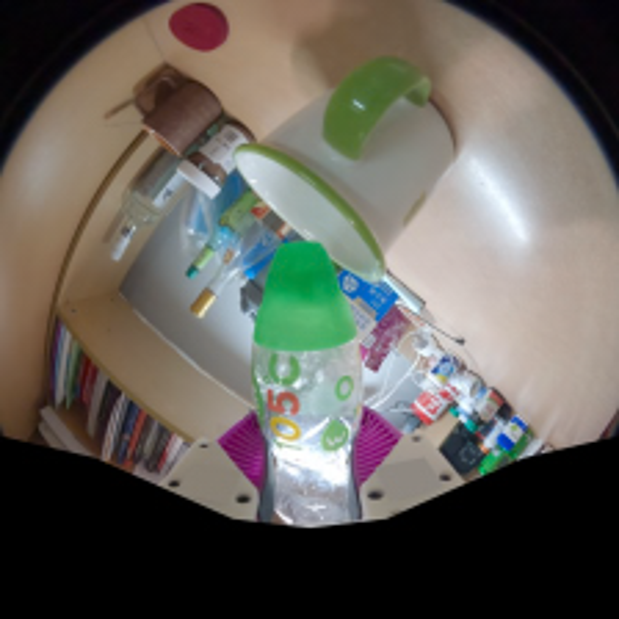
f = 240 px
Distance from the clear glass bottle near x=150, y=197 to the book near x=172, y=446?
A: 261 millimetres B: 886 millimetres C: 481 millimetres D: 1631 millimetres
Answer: C
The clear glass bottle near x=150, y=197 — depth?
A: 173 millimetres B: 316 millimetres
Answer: B
